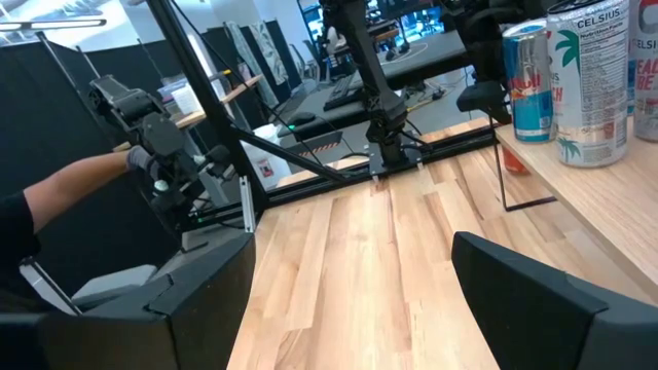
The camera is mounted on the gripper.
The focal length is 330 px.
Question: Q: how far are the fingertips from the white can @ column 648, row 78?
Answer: approx 37.1 cm

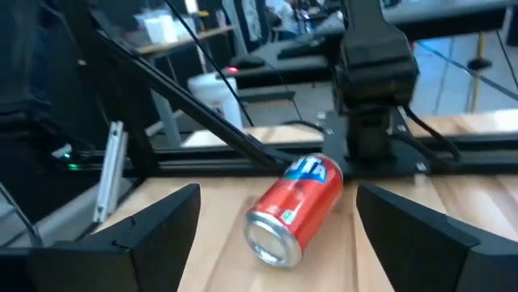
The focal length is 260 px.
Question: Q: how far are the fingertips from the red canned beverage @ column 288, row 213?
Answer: approx 12.2 cm

